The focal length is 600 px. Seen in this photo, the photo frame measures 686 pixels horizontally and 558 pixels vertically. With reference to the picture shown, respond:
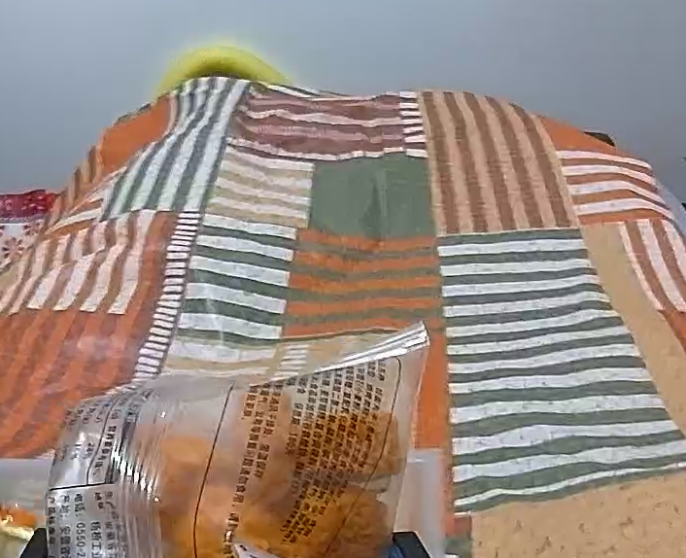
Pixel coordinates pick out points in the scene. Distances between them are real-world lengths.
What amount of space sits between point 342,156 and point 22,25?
1174 millimetres

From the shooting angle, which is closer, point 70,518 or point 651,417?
point 70,518

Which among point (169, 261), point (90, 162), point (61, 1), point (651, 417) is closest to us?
point (651, 417)

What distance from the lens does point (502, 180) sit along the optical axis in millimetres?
534

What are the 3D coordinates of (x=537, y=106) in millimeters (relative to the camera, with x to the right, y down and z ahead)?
(506, -450, 1443)

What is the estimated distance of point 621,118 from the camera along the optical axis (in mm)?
1445

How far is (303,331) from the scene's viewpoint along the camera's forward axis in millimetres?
427

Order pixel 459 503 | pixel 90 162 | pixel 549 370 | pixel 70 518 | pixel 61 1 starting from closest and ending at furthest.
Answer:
pixel 70 518 → pixel 459 503 → pixel 549 370 → pixel 90 162 → pixel 61 1

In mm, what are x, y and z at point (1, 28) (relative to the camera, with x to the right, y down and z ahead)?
(-815, -690, 1271)

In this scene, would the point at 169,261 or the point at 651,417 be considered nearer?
the point at 651,417

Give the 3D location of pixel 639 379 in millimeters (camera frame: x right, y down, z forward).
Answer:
(175, 49, 317)

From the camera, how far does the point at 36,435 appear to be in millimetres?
306

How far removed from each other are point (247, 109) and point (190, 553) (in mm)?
585

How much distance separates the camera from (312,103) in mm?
659

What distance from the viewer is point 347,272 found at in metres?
0.48

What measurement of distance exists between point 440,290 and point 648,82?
132.0cm

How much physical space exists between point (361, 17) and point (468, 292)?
1090 mm

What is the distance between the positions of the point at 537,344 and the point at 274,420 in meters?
0.30

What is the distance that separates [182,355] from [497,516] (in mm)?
258

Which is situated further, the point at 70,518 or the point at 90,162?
the point at 90,162

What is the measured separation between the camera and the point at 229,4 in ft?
4.27

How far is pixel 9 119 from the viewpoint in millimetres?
1407

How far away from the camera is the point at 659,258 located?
1.446 feet
